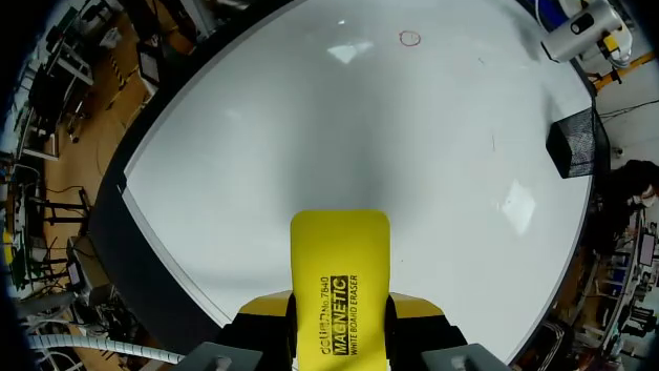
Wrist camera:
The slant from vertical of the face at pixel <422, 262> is 90 deg.
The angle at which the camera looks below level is 83 deg.
